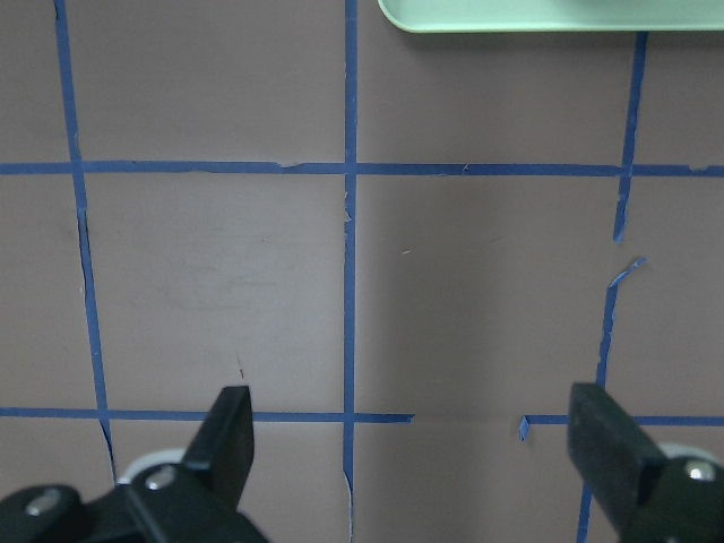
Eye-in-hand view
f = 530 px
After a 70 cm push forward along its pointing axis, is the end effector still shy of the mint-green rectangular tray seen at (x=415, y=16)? no
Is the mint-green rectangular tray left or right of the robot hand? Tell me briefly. Right, no doubt.
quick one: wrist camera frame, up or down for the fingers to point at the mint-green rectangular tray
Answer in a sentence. Camera frame says up.
